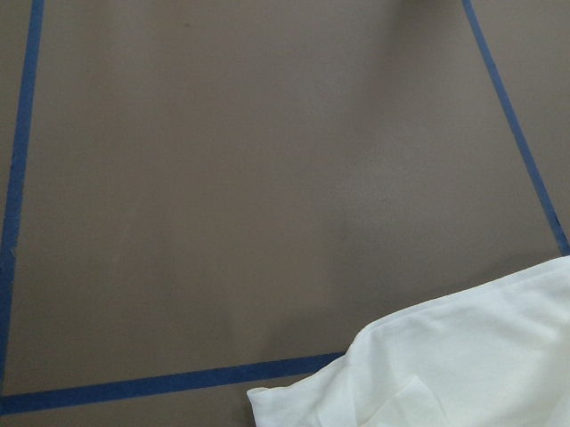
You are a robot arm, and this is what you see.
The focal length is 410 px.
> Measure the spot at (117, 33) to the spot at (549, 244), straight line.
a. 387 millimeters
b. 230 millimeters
a
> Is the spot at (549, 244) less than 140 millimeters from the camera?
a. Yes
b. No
b
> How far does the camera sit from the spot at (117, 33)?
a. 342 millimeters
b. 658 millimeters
a
